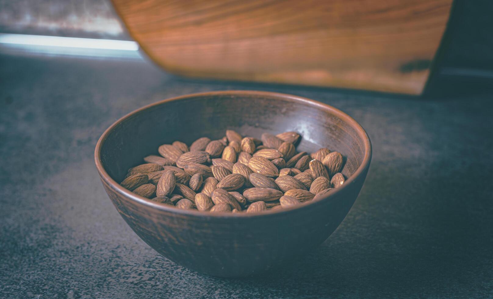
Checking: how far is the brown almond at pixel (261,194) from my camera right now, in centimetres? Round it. About 30 cm
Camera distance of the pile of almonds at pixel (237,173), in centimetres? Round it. About 33 cm
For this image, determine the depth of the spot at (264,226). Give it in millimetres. About 256 mm
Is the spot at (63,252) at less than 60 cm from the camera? Yes
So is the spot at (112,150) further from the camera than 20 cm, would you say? Yes
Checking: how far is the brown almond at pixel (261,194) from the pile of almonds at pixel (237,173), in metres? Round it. About 0.03 m
